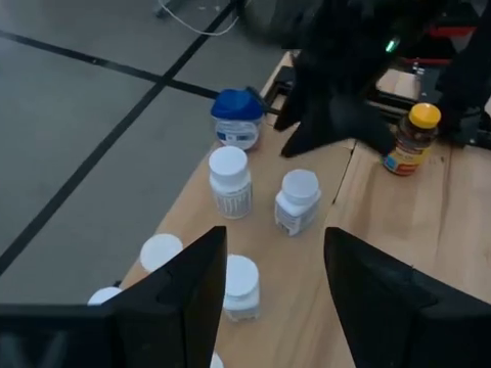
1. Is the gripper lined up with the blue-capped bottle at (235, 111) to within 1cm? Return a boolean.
False
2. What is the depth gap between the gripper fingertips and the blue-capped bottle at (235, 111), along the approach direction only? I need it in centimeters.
33.7
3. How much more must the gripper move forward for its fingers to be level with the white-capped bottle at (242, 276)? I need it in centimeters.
16.0
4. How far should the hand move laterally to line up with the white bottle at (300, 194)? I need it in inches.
right: 1.6
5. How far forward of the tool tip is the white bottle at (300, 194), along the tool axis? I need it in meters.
0.232
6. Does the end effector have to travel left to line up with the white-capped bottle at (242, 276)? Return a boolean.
True
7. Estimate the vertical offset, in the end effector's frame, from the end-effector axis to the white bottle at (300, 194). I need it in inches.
down: 2.8
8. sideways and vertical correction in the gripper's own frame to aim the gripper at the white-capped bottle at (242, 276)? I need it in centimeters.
left: 1.8 and down: 12.4
